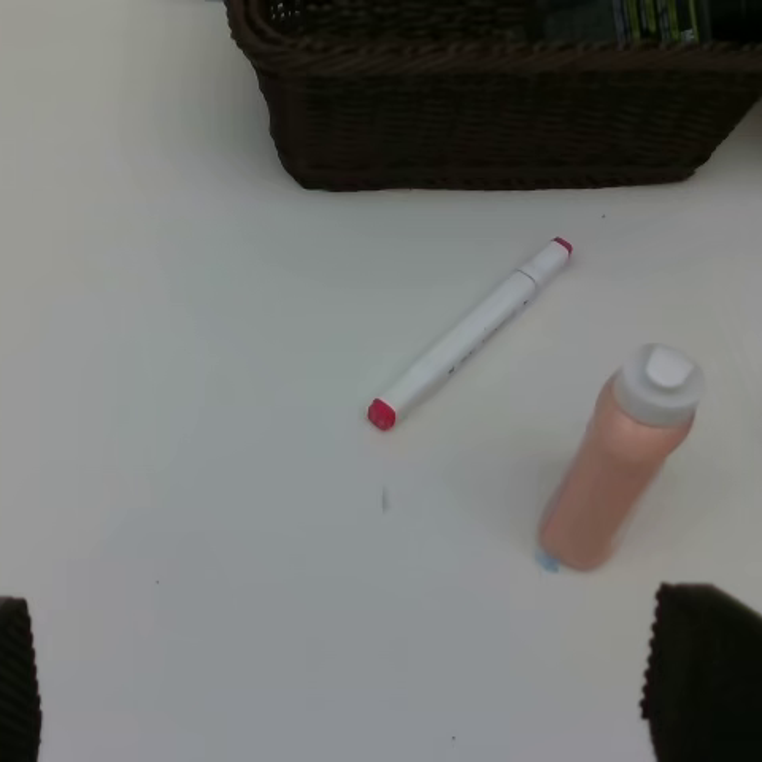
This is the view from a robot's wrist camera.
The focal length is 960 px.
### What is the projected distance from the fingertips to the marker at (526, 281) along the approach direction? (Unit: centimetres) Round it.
36

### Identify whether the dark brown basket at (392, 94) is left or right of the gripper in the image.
right

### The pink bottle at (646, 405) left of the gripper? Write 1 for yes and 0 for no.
0

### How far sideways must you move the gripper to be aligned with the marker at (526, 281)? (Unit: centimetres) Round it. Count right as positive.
+10

